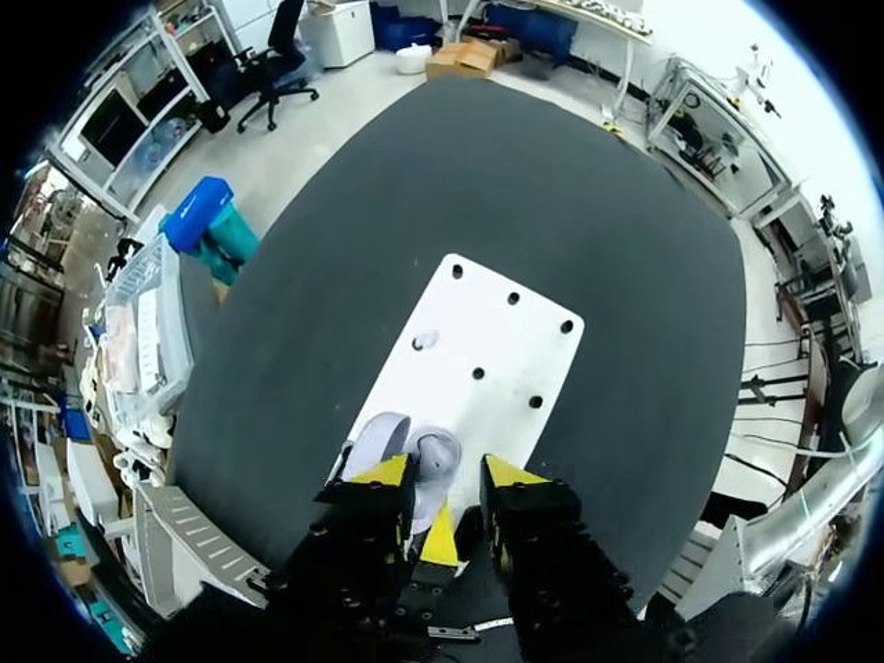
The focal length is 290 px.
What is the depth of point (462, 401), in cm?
26.1
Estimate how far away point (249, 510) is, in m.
0.242
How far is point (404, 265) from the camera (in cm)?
29.3
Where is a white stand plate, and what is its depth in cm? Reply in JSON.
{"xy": [484, 380], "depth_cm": 26.4}
